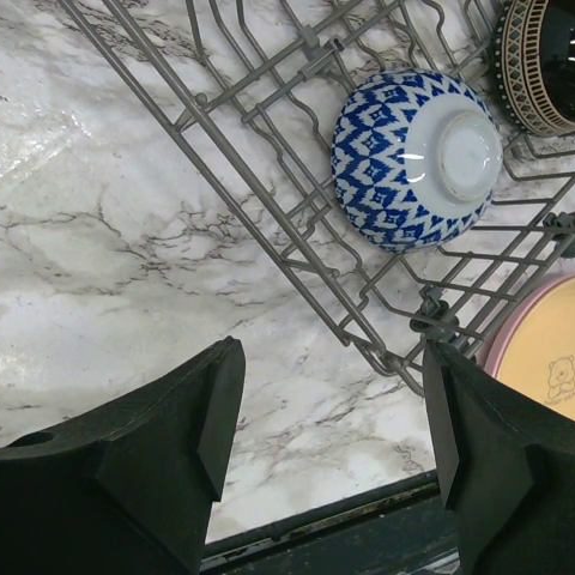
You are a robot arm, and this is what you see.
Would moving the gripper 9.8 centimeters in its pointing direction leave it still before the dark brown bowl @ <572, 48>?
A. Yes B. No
A
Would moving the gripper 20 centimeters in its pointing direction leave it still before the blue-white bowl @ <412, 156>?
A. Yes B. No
B
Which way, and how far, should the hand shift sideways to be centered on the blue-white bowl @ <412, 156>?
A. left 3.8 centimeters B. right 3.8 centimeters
B
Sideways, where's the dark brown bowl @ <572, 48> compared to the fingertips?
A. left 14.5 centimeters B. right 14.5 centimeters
B
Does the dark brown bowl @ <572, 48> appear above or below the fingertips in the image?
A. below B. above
B
